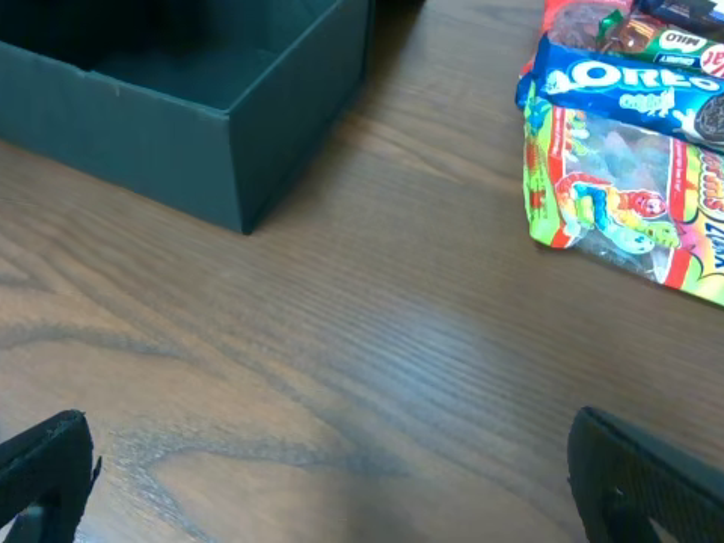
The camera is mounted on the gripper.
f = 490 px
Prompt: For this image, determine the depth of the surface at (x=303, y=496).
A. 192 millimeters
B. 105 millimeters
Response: A

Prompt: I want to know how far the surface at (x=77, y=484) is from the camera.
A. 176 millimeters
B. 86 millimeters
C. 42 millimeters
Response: B

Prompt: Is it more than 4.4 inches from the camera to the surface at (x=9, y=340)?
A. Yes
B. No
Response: A

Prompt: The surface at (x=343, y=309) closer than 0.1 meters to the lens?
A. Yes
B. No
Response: B

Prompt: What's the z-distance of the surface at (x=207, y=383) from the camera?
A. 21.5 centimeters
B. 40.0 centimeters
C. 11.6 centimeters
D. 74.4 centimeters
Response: A

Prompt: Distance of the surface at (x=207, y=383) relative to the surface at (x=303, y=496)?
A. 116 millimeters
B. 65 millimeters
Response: B

